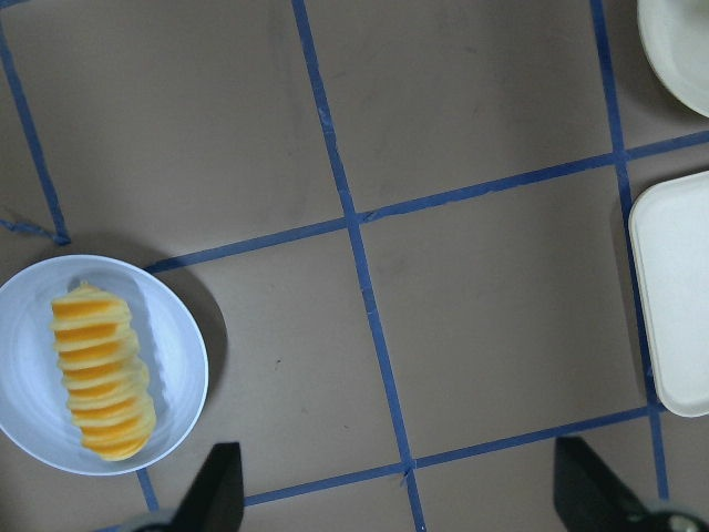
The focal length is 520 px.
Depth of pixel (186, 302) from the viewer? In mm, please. 462 millimeters
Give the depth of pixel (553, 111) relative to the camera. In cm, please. 43.8 centimeters
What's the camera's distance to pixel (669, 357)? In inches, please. 18.6 inches
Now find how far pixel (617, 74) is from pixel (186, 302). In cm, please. 42.1 centimeters
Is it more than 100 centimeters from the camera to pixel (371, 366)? No
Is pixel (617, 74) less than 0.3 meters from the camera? No
